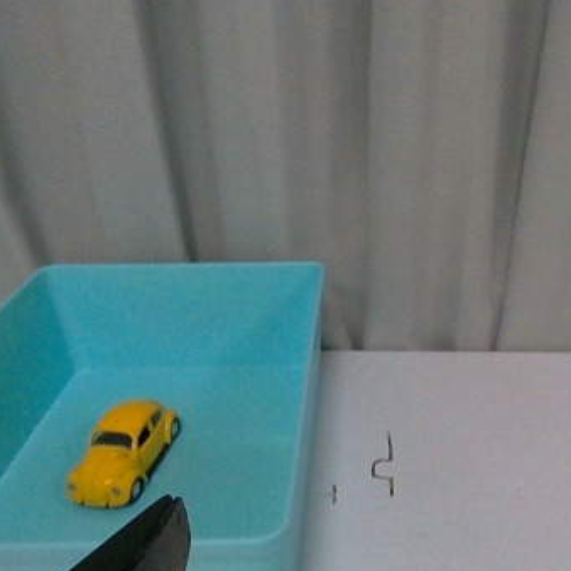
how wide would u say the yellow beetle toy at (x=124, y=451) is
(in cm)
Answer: ~4.5 cm
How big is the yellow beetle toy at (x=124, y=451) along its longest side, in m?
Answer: ~0.082 m
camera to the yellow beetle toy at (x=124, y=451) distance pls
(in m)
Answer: ~0.446 m
